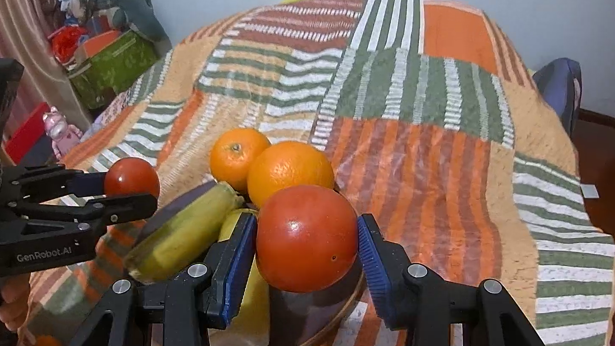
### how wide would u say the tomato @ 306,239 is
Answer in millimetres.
About 43 mm

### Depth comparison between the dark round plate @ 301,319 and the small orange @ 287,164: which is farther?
The small orange

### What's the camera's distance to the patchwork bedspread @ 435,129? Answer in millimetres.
About 232 mm

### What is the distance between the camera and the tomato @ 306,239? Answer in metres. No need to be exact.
About 0.10 m

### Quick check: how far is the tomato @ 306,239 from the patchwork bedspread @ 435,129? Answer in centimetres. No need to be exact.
About 19 cm

